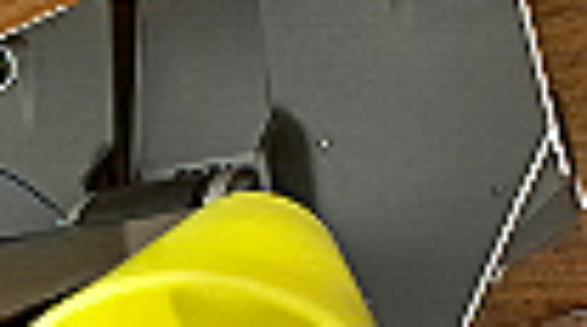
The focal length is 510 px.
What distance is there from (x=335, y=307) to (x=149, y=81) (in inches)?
21.38

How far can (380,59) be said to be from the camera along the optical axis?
44.3cm

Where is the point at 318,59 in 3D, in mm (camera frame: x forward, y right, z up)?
(465, 23, 97)

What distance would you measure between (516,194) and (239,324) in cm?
29.9

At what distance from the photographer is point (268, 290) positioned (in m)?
0.099

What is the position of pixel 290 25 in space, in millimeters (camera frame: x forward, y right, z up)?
(479, -3, 133)

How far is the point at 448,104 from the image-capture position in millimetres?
419

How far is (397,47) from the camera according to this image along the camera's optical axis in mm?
438

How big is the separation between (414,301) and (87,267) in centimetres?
25.1

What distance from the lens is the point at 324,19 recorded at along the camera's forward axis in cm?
46.6

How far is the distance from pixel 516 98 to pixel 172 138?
354 millimetres

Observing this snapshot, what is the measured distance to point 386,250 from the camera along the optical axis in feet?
1.394

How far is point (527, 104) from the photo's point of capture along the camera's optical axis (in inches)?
15.57

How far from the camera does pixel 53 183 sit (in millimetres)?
593

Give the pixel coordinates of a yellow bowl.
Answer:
(211, 295)

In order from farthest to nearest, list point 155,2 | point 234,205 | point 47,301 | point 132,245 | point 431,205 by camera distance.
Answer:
point 155,2 > point 431,205 > point 132,245 > point 47,301 > point 234,205

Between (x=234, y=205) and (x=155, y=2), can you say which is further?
(x=155, y=2)

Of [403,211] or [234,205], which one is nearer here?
[234,205]
